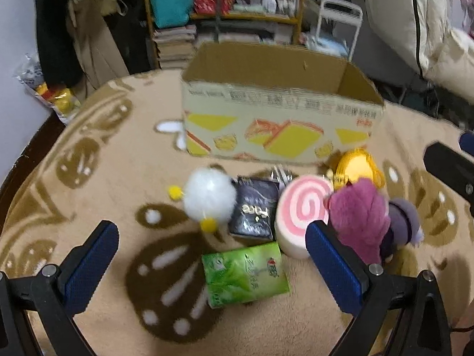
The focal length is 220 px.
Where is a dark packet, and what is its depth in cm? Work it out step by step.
Location: (254, 211)
Edges: (250, 238), (257, 178)
Span in pixels = √((257 − 250)² + (238 − 178)²) = 60 px
True span ≈ 6.4 cm
Depth = focal length × true span / span in pixels = 220 × 6.4 / 60 = 23.5 cm
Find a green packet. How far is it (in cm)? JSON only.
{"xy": [245, 274], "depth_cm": 17.9}
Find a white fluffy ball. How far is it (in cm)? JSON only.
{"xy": [210, 199], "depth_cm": 21.3}
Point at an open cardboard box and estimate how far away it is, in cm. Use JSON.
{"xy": [281, 125], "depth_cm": 24.1}
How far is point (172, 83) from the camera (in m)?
0.43
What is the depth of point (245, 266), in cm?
18.4
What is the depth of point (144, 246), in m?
0.22
